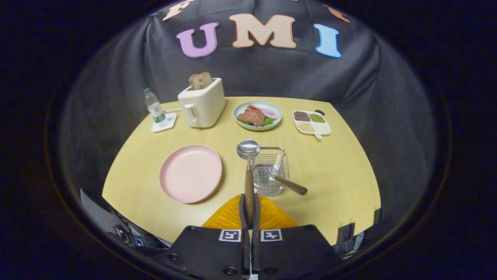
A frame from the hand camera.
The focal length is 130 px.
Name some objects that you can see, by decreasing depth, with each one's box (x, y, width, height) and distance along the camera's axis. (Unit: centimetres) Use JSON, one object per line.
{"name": "bowl", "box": [233, 101, 50, 30], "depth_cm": 57.1}
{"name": "white coaster", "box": [151, 113, 26, 19], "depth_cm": 54.2}
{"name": "meat", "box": [237, 106, 28, 21], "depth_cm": 49.3}
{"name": "white divided tray", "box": [292, 110, 40, 29], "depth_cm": 47.4}
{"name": "bread slice", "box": [199, 72, 14, 17], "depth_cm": 43.5}
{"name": "white toaster", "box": [177, 78, 49, 50], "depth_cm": 42.1}
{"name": "bread slice", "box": [189, 74, 11, 16], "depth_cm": 41.9}
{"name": "plastic bottle", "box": [144, 88, 21, 35], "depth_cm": 40.5}
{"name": "pink plate", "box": [159, 145, 63, 58], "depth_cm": 35.4}
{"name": "wire basket", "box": [252, 147, 37, 49], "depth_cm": 33.8}

